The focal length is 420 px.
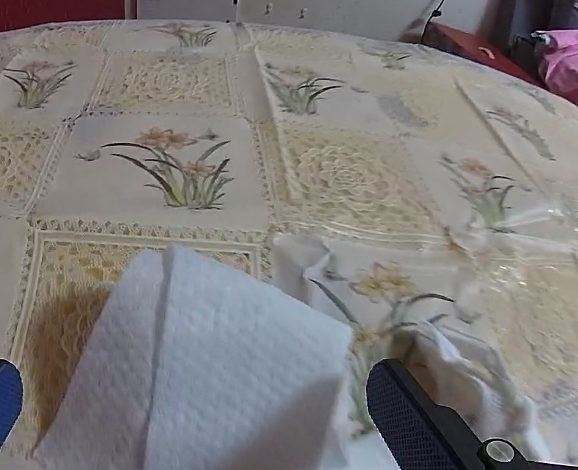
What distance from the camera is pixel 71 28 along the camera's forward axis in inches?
12.82

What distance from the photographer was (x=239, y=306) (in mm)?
121

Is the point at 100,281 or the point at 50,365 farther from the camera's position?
the point at 100,281

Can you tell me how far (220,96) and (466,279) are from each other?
18.7 centimetres

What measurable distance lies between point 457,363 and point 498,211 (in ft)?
0.459

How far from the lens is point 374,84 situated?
32.5cm

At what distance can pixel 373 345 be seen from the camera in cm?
16.3

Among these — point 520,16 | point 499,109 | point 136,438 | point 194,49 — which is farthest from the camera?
point 520,16

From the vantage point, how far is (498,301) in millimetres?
195

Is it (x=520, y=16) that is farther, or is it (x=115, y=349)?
(x=520, y=16)

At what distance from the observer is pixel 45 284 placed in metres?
0.147

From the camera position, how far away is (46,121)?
21.9 centimetres

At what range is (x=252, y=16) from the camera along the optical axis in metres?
1.510

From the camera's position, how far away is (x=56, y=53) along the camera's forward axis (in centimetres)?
28.6

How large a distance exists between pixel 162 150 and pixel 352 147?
0.113 m

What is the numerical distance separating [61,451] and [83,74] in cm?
25.7

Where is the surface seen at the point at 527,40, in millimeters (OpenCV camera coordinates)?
(968, -731, 1327)

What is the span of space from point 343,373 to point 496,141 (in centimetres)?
27.2

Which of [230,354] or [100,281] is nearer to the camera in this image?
[230,354]

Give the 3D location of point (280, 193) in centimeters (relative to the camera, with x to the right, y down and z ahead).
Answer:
(-0.4, -2.1, 21.2)

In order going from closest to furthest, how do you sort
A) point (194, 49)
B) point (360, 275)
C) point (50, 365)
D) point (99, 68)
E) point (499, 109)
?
point (50, 365) → point (360, 275) → point (99, 68) → point (194, 49) → point (499, 109)

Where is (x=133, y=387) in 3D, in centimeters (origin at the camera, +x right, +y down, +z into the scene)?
(-4.3, 4.4, 10.9)

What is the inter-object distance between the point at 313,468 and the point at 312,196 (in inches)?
5.32
